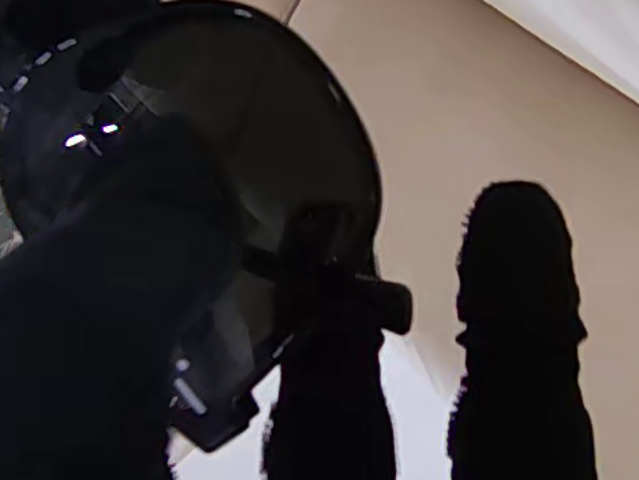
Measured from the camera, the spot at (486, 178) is 47 centimeters away.
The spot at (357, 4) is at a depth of 52 centimeters.
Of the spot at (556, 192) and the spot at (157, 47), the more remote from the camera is the spot at (556, 192).
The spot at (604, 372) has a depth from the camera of 42 centimeters.
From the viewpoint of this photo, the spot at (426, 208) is 48 centimeters away.
